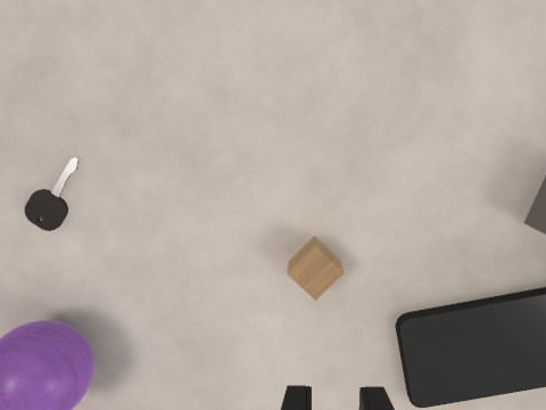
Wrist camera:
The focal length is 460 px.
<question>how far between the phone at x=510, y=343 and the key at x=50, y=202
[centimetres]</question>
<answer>33.4</answer>
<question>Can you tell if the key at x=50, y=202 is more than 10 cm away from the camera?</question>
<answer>yes</answer>
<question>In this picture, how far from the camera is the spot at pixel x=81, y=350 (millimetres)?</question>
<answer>311</answer>
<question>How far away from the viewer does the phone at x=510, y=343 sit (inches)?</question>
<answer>12.3</answer>
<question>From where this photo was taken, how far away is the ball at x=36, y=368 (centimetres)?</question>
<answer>28.7</answer>
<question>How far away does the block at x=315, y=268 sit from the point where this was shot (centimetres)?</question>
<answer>29.4</answer>
